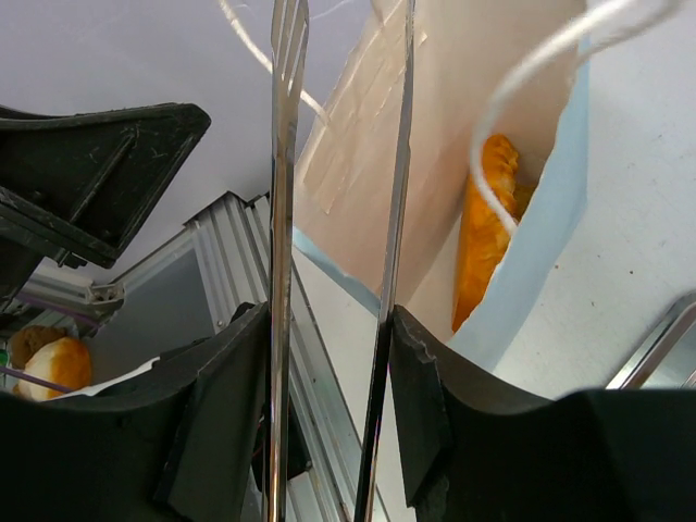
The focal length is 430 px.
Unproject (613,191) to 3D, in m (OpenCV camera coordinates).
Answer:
(0.261, -0.074, 0.415)

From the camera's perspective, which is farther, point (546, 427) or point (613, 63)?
point (613, 63)

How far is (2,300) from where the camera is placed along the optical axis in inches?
8.40

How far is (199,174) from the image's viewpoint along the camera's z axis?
23.75 inches

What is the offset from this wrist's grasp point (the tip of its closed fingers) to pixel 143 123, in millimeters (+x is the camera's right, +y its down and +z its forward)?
(-87, -82, 41)

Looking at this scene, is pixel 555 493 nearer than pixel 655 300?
Yes

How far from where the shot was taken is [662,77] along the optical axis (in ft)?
1.417

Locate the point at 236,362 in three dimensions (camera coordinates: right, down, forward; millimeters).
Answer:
(-27, 23, 101)

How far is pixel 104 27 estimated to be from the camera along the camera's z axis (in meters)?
0.411

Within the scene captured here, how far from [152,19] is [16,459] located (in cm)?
49.3

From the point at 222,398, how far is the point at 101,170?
0.475 ft

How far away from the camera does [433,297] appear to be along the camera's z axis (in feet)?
1.502

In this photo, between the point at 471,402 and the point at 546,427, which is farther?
the point at 471,402

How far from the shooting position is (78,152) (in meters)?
0.182

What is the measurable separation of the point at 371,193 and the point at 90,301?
0.566 metres

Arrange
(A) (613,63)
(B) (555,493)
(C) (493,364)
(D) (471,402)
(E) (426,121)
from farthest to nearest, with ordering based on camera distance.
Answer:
(A) (613,63)
(C) (493,364)
(E) (426,121)
(D) (471,402)
(B) (555,493)

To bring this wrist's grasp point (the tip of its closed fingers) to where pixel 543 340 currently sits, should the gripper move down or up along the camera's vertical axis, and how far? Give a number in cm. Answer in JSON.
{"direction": "down", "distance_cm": 5.3}

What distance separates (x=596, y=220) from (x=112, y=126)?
416 millimetres

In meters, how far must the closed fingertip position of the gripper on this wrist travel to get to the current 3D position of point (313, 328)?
0.384

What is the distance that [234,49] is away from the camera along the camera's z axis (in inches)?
18.71

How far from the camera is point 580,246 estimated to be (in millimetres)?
413

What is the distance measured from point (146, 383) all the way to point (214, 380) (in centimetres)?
1.3

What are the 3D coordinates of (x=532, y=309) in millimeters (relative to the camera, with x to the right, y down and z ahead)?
(179, 41, 414)

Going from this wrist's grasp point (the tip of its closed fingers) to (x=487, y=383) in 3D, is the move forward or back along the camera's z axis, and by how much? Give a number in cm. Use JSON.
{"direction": "back", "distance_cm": 6.9}

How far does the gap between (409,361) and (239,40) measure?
479mm

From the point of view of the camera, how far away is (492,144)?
379 millimetres

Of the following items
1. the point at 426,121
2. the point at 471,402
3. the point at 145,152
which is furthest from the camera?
the point at 426,121
